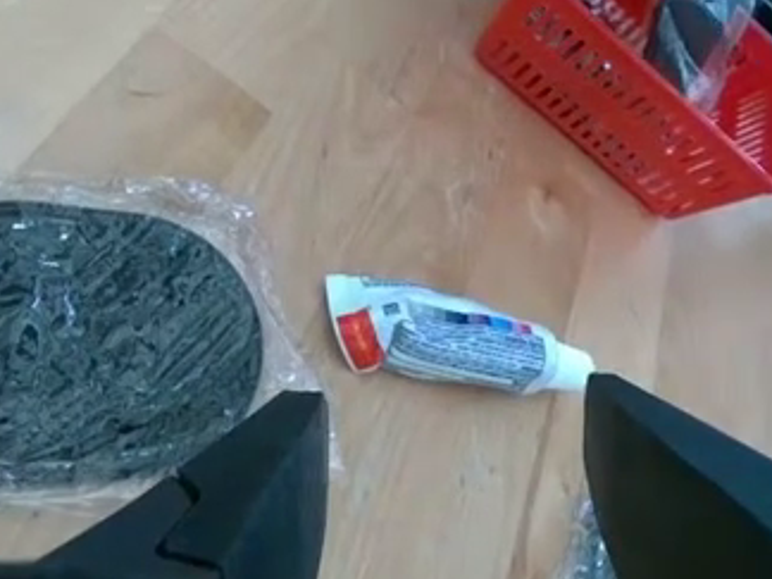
Q: Would moving the white toothpaste tube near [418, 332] leftward in the camera view bring it horizontally closer to the bagged dark disc?
A: Yes.
Q: Asked to hand over the left-hand one of the two as seen in the picture, which would you give, the bagged dark disc or the white toothpaste tube?
A: The bagged dark disc.
